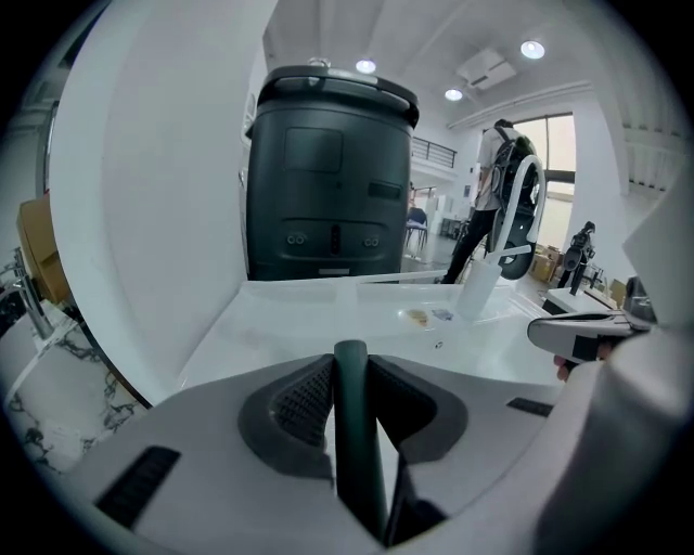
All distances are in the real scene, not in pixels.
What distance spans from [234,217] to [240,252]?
0.217 ft

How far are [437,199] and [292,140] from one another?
6251mm

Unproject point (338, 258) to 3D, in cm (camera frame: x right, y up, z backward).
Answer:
(-2.9, 5.2, -50.0)

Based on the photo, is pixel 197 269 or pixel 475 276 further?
pixel 475 276

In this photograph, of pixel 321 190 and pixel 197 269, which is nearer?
pixel 197 269

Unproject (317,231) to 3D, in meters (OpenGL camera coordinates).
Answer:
(-0.089, 0.126, -0.455)

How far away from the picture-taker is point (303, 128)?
335mm

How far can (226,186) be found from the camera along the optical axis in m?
0.207

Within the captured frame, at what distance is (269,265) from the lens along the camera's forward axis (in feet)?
1.544

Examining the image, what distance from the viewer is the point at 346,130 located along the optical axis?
35.6 cm

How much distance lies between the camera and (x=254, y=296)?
0.261 m

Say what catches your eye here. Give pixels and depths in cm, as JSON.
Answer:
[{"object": "large black lidded bin", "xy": [324, 175], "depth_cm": 39.6}]

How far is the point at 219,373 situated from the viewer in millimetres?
144

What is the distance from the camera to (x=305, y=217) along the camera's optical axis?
43.3 cm

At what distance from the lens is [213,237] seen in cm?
19.3

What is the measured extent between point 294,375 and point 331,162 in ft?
1.547

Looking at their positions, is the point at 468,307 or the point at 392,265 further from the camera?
the point at 392,265

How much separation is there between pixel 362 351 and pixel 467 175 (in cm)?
679.4
